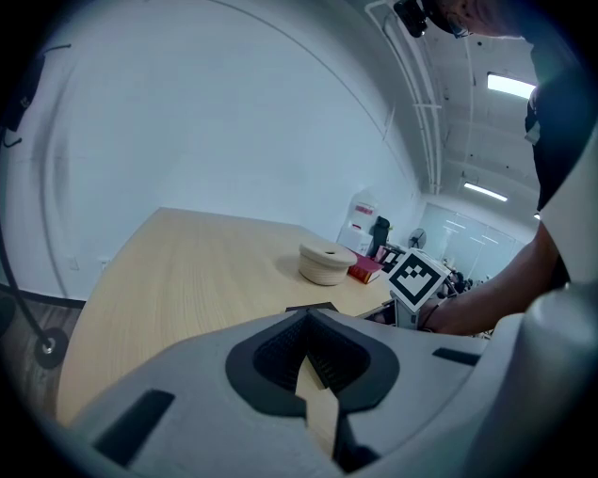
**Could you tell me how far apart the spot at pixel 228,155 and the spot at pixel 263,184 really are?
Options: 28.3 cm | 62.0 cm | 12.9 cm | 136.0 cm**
28.3 cm

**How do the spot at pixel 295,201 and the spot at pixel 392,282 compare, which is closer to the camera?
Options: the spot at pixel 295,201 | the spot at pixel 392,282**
the spot at pixel 392,282

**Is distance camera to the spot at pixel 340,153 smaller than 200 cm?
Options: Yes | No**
Yes

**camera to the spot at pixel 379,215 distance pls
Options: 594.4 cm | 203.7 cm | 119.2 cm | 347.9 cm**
203.7 cm

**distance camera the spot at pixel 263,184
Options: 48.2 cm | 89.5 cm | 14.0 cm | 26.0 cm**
89.5 cm

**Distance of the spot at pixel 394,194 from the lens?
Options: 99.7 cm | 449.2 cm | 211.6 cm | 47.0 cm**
211.6 cm

